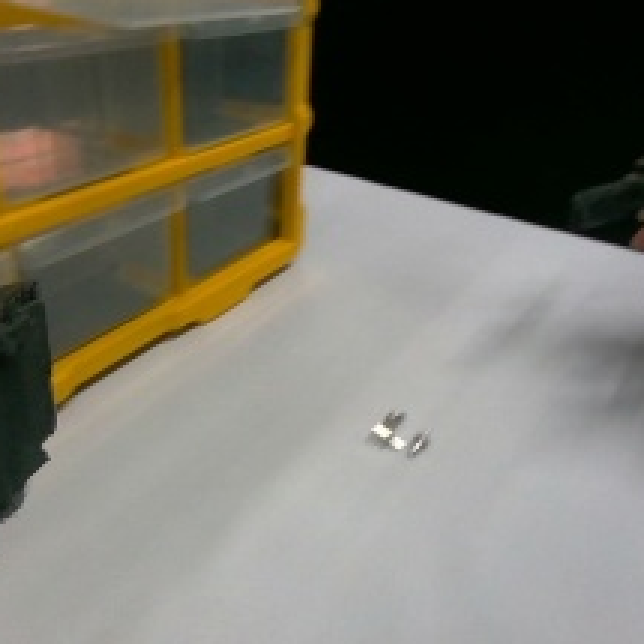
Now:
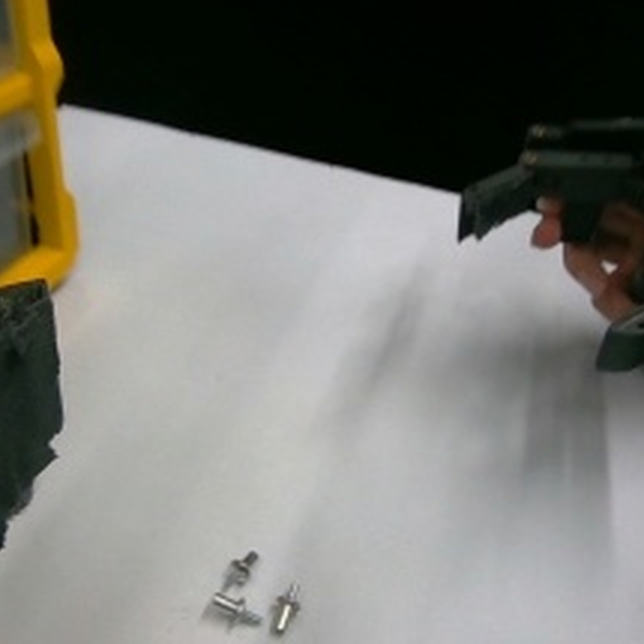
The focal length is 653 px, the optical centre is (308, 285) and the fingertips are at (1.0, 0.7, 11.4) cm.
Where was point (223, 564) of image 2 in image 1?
[381, 417]
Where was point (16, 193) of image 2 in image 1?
[268, 202]
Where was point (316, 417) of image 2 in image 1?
[453, 359]
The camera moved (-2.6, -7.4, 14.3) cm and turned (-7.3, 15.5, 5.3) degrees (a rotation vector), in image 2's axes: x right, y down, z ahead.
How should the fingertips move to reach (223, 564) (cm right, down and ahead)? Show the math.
Match in image 1: (381, 417)
Lens distortion: small
Corrected for the turn = (381, 417) rotated by (7.3, -15.5, -5.3) degrees = (211, 333)
Parallax in y = 333 - 564 = -231 px
Pixels from centre = 333 - 285 = 48 px
Depth = (focal length * move down - pixels from centre * move ahead) / parallax = (653 * (-7.4) - 48 * 14.3) / (-231) = (-4832.2 - 686.4) / (-231) = -5518.6 / (-231) = 23.9 cm
Right of the camera = (x - centre x) * depth / focal length = (223 - 308) * 23.9 / 653 = -3.1 cm
Down from the camera = (y - centre y) * depth / focal length = (564 - 285) * 23.9 / 653 = 10.2 cm
Offset = (right, down, depth) - fingertips = (-3.1, 10.2, 23.9) - (1.0, 0.7, 11.4) = (-4.1, 9.5, 12.5) cm
Between the fingers? no
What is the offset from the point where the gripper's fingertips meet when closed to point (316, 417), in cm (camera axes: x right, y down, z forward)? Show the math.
Match in image 1: (453, 359)
Lens distortion: small
Corrected for the turn = (453, 359) rotated by (7.3, -15.5, -5.3) degrees = (276, 269)
Parallax in y = 269 - 417 = -148 px
Pixels from centre = 269 - 285 = -16 px
Depth = (focal length * move down - pixels from centre * move ahead) / parallax = (653 * (-7.4) - (-16) * 14.3) / (-148) = (-4832.2 - (-228.8)) / (-148) = -4603.4 / (-148) = 31.1 cm
Right of the camera = (x - centre x) * depth / focal length = (316 - 308) * 31.1 / 653 = 0.4 cm
Down from the camera = (y - centre y) * depth / focal length = (417 - 285) * 31.1 / 653 = 6.3 cm
Offset = (right, down, depth) - fingertips = (0.4, 6.3, 31.1) - (1.0, 0.7, 11.4) = (-0.6, 5.6, 19.7) cm
Between the fingers? no
